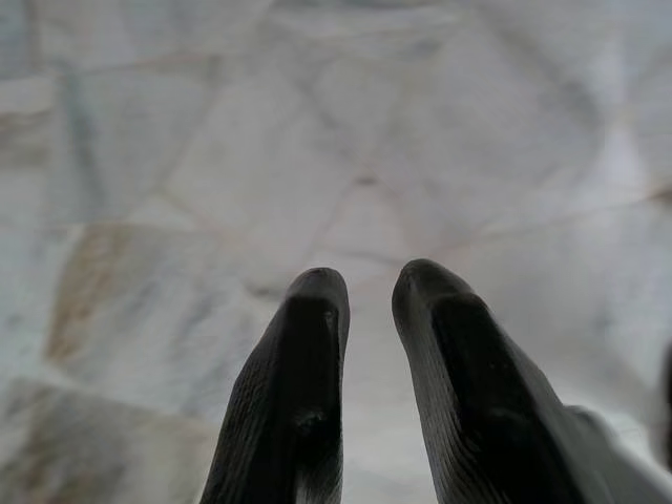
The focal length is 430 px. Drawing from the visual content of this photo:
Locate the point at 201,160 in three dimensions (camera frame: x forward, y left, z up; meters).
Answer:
(0.827, 0.273, 0.181)

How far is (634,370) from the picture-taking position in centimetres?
63.0

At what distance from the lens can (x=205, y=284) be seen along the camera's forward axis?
802 millimetres

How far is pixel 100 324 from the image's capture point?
82.2 centimetres

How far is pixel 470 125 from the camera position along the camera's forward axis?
78.8cm

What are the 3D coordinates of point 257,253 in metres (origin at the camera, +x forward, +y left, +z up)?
(0.796, 0.156, -0.001)

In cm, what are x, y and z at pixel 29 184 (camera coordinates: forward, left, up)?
(87.7, 64.7, 14.3)

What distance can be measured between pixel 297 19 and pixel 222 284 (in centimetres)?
54.0

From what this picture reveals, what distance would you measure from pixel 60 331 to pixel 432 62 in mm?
894

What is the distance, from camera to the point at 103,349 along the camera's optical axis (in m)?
0.819

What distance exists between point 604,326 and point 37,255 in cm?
104.4

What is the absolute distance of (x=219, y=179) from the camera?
819 millimetres

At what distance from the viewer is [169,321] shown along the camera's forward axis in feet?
2.640

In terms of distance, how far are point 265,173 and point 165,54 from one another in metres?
0.338

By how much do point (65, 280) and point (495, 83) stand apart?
3.017ft

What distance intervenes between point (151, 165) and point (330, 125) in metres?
0.363

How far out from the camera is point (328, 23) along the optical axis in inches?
32.67

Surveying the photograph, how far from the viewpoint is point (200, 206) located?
2.685ft
